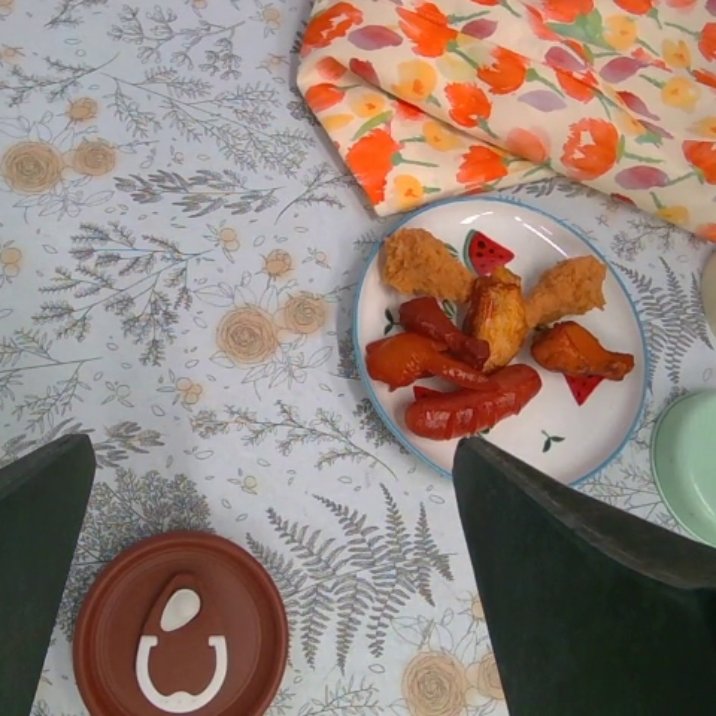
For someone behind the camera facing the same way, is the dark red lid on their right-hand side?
no
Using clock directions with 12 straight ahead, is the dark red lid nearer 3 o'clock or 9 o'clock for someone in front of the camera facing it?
3 o'clock
